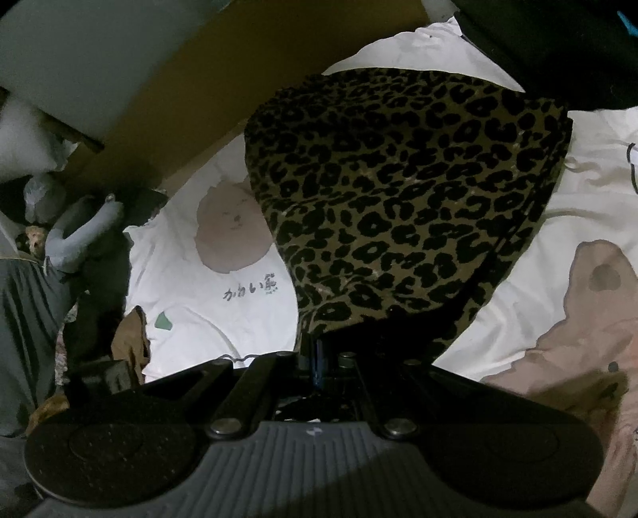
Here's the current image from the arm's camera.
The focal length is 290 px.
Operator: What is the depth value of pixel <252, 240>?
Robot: That's 370 mm.
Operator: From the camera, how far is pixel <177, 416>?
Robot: It's about 58 mm away.
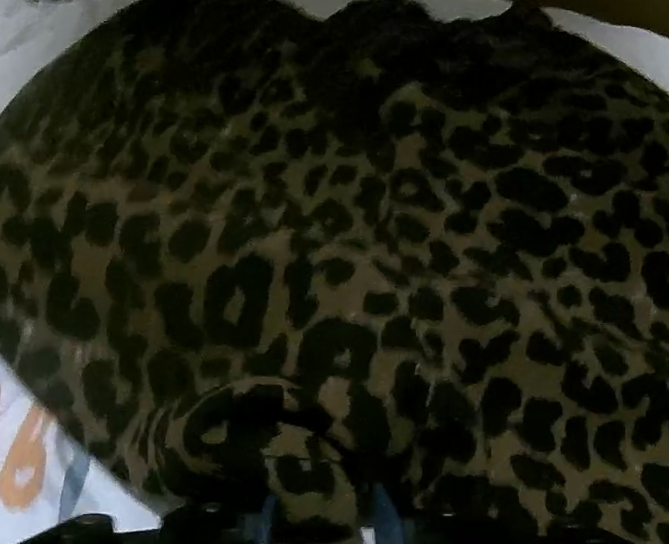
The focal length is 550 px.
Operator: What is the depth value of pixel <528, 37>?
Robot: That's 352 mm.
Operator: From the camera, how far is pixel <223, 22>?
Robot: It's about 356 mm away.
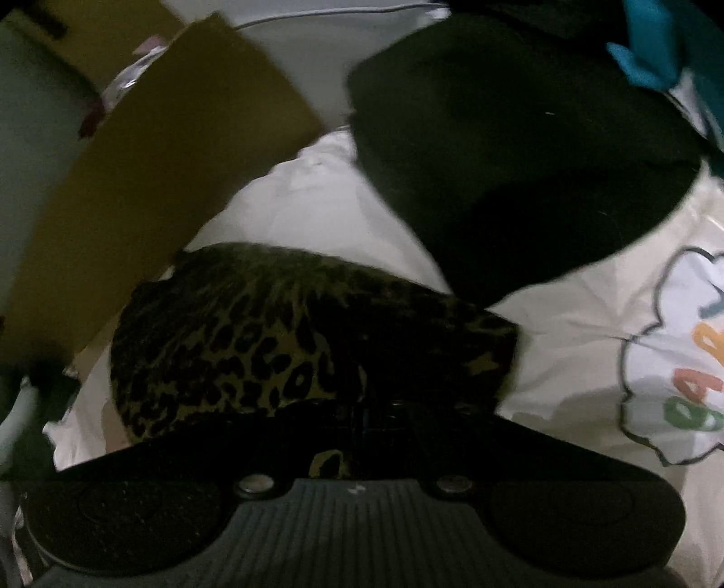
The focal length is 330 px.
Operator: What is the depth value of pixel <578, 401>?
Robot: That's 133 mm.
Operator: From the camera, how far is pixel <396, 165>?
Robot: It's about 233 mm away.
